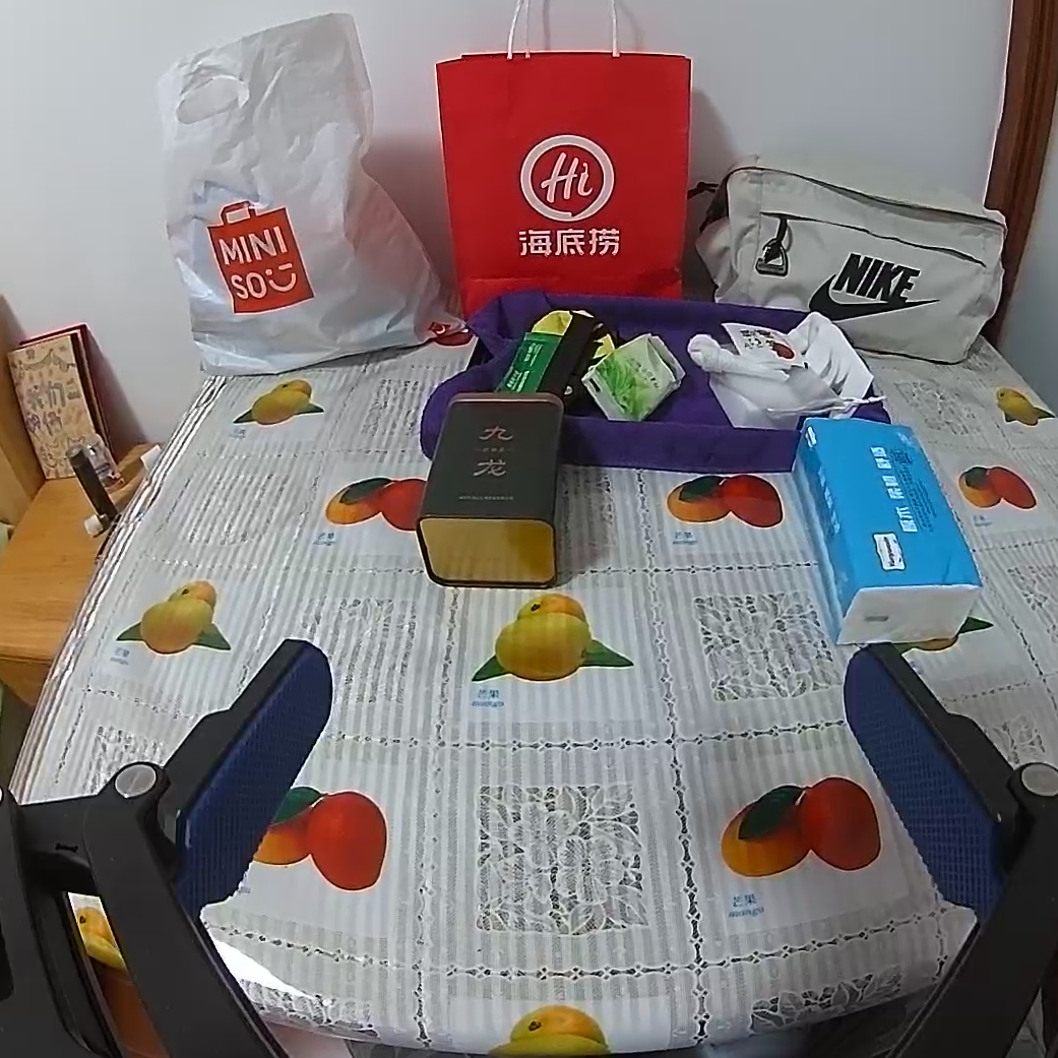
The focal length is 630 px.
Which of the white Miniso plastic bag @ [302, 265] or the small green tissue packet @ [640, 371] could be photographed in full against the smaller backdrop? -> the small green tissue packet
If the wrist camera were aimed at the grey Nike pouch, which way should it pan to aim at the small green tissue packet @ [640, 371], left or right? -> left
